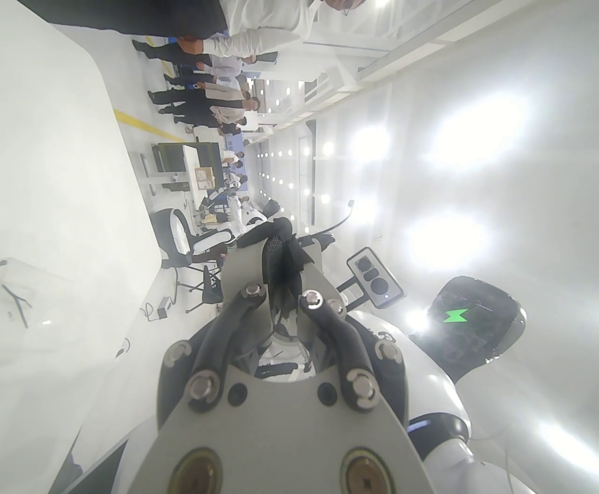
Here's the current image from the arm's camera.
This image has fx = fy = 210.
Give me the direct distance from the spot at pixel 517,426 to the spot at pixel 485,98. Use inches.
193.5 in
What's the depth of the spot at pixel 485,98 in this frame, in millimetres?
3027 mm
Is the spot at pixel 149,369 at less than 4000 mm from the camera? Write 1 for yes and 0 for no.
1
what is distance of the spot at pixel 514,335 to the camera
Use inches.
18.7 in
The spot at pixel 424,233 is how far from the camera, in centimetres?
388.0 cm
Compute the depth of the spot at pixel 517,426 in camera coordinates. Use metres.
3.172 m
